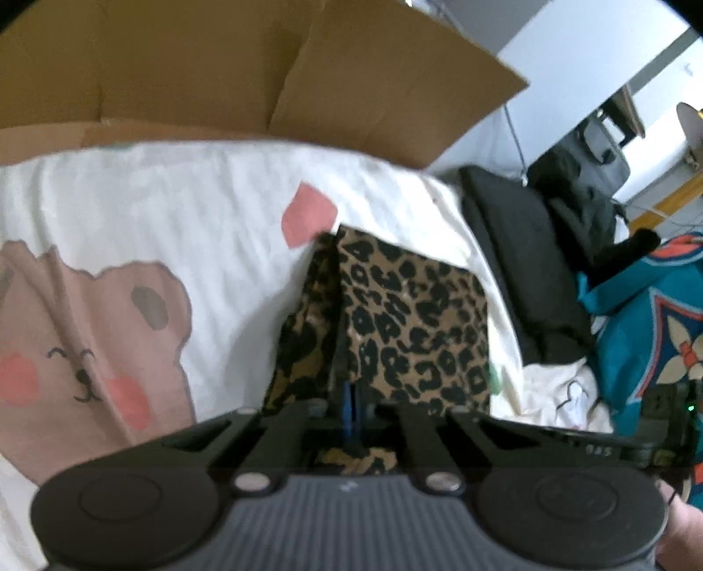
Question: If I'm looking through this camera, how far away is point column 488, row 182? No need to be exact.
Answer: 44 cm

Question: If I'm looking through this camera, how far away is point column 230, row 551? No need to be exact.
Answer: 4 cm

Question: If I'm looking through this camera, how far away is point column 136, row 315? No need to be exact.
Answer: 18 cm

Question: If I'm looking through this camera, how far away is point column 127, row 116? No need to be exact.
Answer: 25 cm

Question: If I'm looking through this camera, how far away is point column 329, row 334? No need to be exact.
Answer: 23 cm

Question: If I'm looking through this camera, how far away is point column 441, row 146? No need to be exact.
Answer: 39 cm

